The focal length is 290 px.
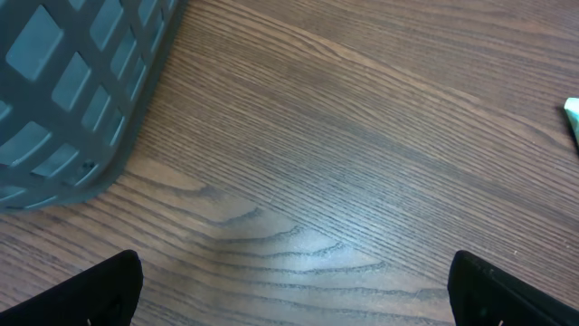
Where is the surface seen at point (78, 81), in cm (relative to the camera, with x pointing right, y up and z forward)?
(-8.8, 3.4, 12.0)

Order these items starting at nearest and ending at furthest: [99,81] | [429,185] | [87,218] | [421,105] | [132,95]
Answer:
[99,81] → [132,95] → [87,218] → [429,185] → [421,105]

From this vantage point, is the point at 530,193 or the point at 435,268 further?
the point at 530,193

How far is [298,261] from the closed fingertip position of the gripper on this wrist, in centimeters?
10.7

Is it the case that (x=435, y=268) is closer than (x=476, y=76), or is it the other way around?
(x=435, y=268)

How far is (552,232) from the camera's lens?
0.723 ft

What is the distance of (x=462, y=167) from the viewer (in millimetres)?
232

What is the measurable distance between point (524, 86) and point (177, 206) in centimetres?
31.4

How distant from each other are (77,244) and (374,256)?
196 millimetres

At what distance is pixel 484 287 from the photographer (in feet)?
0.235

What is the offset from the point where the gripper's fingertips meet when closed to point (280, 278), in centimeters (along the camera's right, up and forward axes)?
(-0.6, -4.1, 9.7)

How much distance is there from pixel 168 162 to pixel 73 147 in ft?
0.268

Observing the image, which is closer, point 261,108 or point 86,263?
point 86,263

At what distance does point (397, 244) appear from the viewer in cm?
20.7

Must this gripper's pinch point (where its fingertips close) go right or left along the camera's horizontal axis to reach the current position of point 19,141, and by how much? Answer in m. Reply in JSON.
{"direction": "left", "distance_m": 0.096}

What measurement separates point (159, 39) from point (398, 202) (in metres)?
0.201

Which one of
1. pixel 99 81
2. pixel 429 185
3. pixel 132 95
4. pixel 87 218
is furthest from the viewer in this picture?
pixel 429 185

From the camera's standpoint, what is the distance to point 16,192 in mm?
122

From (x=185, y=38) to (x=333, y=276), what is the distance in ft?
0.733

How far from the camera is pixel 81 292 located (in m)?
0.070

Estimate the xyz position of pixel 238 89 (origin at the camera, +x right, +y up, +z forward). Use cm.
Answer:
(-4.3, 6.0, 23.7)

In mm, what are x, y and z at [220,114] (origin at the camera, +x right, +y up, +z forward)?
(-55, 38, 228)

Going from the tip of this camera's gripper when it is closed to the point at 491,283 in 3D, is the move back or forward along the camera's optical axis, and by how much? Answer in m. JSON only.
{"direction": "back", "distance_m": 0.025}

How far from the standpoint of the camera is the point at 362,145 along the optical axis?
0.230 meters

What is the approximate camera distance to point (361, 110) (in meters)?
0.240

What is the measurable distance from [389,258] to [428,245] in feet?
0.102

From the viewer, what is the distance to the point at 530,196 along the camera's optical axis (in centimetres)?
22.8
